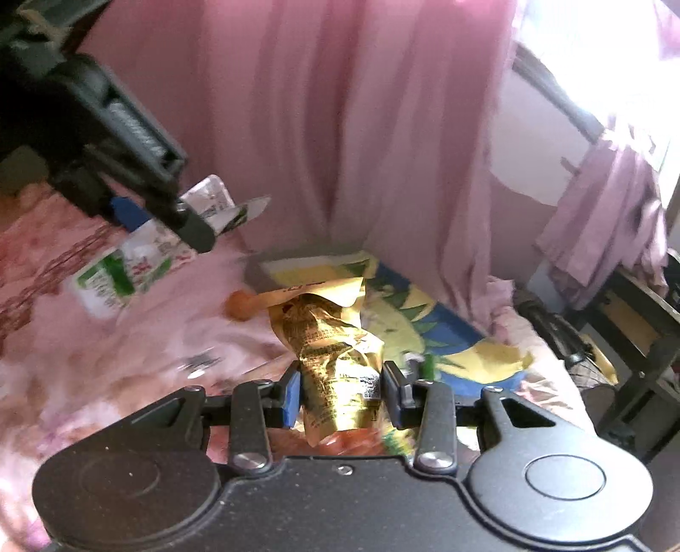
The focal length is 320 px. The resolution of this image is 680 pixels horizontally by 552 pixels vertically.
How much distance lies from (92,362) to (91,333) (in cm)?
3.3

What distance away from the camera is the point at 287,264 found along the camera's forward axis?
45.7 centimetres

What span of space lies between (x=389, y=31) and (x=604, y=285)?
31.51 inches

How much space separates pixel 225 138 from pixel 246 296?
0.292m

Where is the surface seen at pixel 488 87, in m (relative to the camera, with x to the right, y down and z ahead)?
(0.228, -0.322, 0.383)

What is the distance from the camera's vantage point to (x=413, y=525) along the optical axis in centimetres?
4.0

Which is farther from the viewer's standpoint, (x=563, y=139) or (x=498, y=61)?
(x=563, y=139)

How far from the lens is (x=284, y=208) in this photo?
0.542m

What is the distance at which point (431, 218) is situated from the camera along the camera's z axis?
547 millimetres

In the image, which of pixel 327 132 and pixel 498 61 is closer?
pixel 498 61

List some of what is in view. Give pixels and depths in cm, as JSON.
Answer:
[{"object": "crumpled gold snack packet", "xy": [336, 357], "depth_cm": 13.2}]

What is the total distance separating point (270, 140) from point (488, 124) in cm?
35.7

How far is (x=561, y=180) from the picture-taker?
0.595 metres

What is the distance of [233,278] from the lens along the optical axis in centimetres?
38.1

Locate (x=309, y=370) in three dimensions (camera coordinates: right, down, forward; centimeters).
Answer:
(-1.4, 3.2, 12.9)

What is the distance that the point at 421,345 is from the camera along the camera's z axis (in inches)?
16.65

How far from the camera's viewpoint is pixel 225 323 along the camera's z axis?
30.0cm

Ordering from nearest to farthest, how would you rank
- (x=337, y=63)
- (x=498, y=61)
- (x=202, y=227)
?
(x=202, y=227) → (x=498, y=61) → (x=337, y=63)
